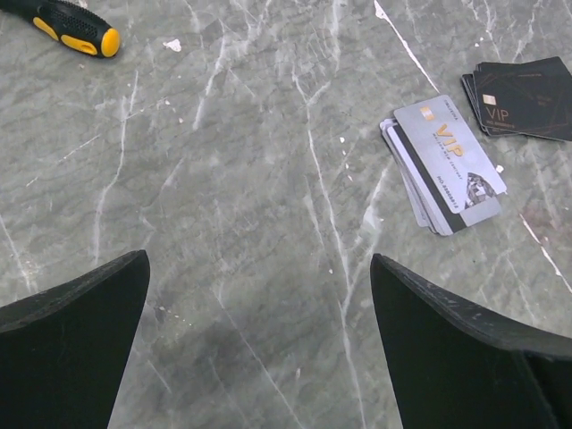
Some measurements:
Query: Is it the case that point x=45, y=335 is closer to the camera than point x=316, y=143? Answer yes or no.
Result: yes
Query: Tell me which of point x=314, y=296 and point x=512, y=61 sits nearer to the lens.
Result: Point x=314, y=296 is nearer the lens.
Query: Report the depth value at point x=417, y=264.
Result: It's about 25.5 centimeters away.
